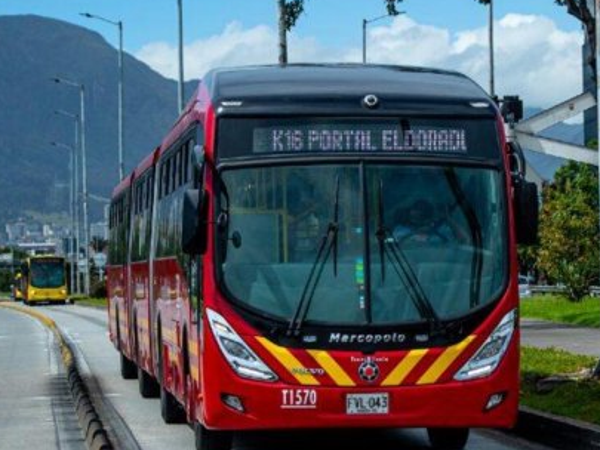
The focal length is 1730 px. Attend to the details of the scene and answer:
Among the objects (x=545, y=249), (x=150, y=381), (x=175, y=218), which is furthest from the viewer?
(x=545, y=249)

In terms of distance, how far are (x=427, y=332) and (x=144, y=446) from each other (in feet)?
11.4

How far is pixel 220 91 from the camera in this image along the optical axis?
46.1 feet

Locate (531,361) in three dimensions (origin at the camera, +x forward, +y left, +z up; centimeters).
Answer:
(2172, -291, -173)

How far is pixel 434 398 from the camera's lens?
12766mm

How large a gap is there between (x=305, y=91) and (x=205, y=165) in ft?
3.40

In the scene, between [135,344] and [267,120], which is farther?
[135,344]

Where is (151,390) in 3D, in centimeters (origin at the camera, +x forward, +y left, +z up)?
(2182, 185, -207)

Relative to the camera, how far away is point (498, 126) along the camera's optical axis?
13.7 meters

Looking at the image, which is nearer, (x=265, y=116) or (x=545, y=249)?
(x=265, y=116)

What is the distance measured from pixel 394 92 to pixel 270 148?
1124 mm

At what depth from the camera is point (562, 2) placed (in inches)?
1274

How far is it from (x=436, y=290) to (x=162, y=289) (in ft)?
17.0

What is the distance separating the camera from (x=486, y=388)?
12903mm

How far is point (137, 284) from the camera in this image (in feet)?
72.5

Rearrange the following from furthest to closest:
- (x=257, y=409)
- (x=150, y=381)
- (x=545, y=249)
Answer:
1. (x=545, y=249)
2. (x=150, y=381)
3. (x=257, y=409)

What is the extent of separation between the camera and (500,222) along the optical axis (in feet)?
43.7

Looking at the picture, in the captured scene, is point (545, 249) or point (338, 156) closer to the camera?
point (338, 156)

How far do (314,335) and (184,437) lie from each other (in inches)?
145

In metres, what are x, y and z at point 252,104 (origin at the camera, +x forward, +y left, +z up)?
(13.63, 0.37, 0.95)

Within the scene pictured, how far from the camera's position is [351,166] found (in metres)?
13.4

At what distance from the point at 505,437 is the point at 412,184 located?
11.5ft

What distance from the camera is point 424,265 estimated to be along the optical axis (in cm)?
1306
